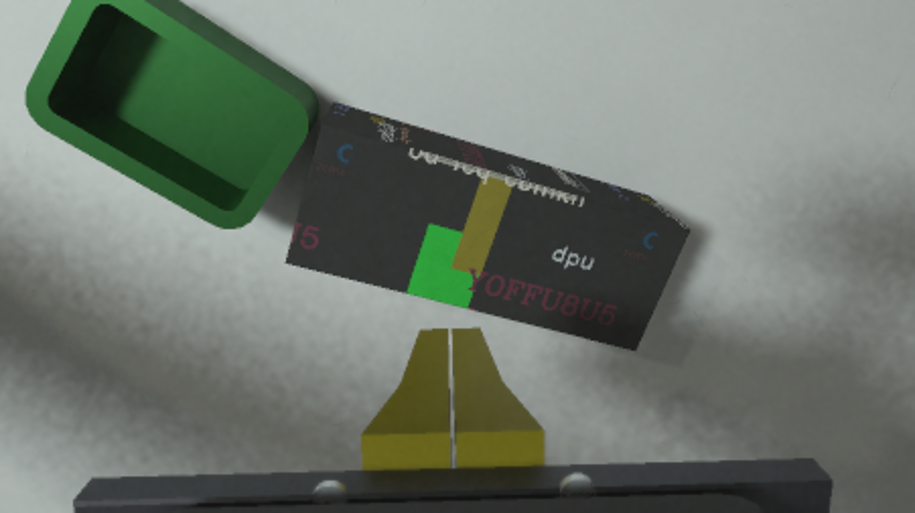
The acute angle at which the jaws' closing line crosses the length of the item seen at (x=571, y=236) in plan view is 19 degrees.
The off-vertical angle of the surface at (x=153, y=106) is 90 degrees.
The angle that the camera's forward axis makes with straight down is 24 degrees.
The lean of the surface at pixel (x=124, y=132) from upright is 2 degrees.
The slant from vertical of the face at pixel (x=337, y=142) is 90 degrees.
